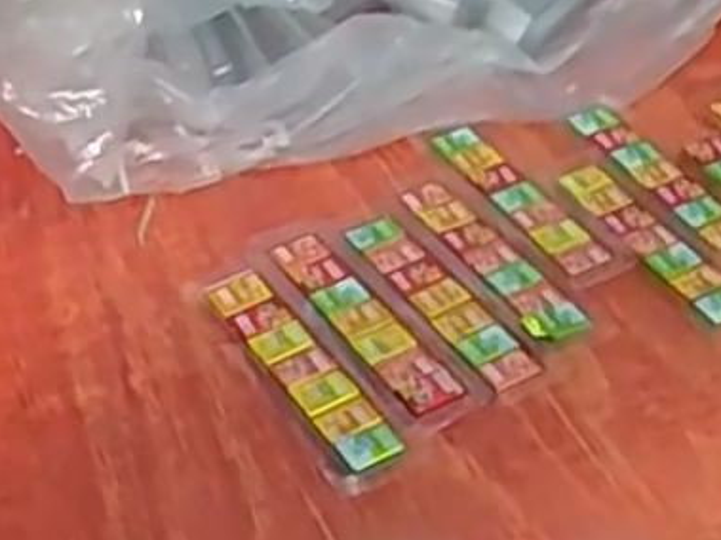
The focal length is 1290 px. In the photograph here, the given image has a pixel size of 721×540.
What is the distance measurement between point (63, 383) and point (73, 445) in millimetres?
36

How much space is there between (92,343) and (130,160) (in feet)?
0.361

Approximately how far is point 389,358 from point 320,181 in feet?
0.438

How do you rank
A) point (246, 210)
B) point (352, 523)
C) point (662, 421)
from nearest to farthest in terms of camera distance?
point (352, 523)
point (662, 421)
point (246, 210)

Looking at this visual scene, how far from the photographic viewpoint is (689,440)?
0.548 meters

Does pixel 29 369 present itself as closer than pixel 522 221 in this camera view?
Yes

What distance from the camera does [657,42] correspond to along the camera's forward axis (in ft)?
2.455

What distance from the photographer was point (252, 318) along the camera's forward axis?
57.1 centimetres

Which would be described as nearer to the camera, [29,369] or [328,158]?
[29,369]

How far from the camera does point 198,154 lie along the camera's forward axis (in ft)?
2.110

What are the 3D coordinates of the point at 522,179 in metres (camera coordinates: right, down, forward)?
(0.083, -0.046, 0.660)

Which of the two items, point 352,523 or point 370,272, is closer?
point 352,523

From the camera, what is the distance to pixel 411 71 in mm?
692

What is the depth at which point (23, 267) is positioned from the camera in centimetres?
59.3

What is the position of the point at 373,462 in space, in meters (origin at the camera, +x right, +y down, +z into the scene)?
(0.005, 0.078, 0.516)

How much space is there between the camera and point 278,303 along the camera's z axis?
22.73 inches

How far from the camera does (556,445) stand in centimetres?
53.7

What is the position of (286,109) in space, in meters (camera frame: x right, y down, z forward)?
(-0.037, -0.081, 0.657)

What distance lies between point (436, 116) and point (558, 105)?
8.5cm

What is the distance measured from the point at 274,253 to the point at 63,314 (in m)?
0.101

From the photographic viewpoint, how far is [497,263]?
2.000 ft

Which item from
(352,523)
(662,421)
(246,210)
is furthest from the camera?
(246,210)

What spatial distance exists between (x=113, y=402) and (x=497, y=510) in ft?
0.548
